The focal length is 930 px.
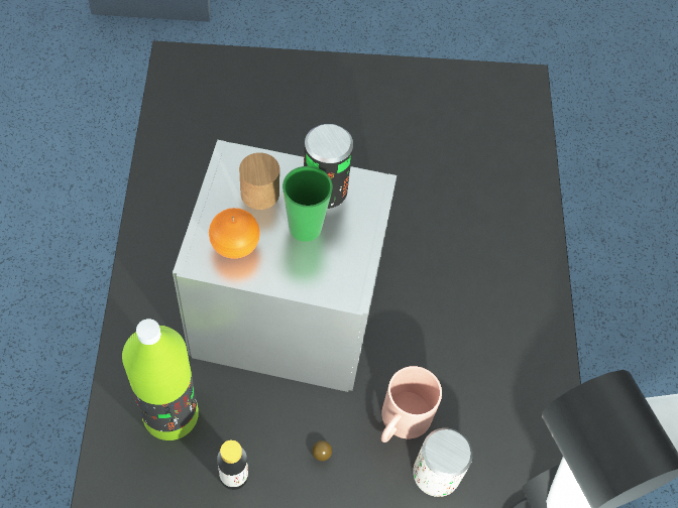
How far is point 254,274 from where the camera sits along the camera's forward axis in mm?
1294

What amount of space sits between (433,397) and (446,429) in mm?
96

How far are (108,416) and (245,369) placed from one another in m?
0.229

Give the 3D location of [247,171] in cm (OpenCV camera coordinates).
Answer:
(-12.8, -11.5, 130.6)

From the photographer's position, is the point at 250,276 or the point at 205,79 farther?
the point at 205,79

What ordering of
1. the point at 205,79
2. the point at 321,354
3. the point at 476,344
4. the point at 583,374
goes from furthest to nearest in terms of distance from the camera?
the point at 583,374
the point at 205,79
the point at 476,344
the point at 321,354

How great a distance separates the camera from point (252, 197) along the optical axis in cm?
132.2

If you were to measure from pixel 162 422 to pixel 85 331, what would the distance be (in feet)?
3.395

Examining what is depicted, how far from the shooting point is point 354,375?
1461 mm

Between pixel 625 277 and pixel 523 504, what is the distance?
1260mm

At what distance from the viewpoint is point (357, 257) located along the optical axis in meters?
1.318

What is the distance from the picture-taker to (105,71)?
109.19 inches

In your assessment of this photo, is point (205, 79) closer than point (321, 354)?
No

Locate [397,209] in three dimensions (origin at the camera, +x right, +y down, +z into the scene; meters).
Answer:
(0.105, -0.081, 1.698)

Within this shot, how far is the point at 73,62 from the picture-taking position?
2.782 m

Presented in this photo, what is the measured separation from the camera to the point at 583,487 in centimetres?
90.3

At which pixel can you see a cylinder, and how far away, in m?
(259, 180), 1.299 m

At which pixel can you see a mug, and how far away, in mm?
(413, 399), 1511 mm

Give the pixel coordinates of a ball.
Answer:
(322, 451)

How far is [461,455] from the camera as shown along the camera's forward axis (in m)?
1.359

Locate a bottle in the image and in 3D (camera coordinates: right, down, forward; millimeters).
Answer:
[232, 465], at (-153, 303, 1338)
